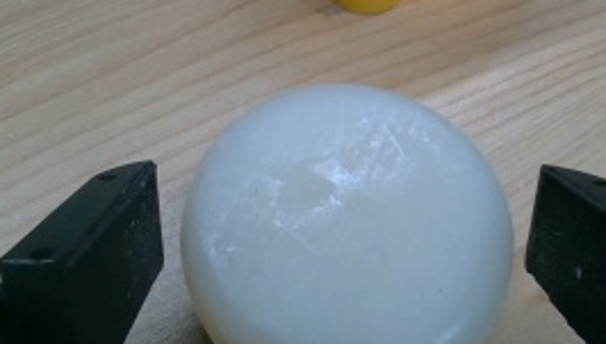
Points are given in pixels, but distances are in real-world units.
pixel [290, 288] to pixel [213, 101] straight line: 8 cm
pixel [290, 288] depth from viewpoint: 9 cm
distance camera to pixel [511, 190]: 14 cm
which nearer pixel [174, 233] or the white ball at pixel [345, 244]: the white ball at pixel [345, 244]
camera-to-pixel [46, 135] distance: 14 cm
